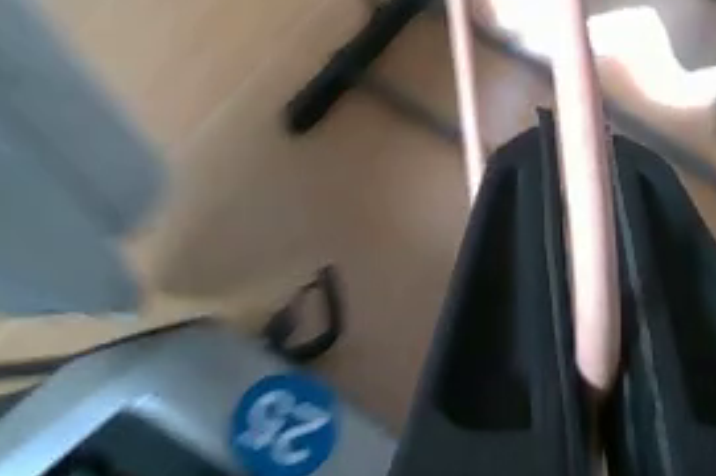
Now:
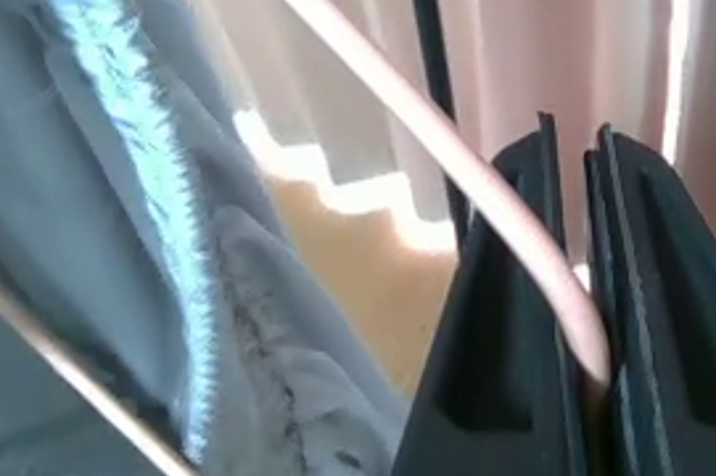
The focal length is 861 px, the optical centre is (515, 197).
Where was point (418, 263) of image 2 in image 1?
out of view
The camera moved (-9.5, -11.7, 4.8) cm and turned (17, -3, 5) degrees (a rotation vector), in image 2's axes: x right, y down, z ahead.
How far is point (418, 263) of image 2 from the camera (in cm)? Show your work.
Same point in image 1: out of view, so can't triangulate
Depth ≈ 131.1 cm
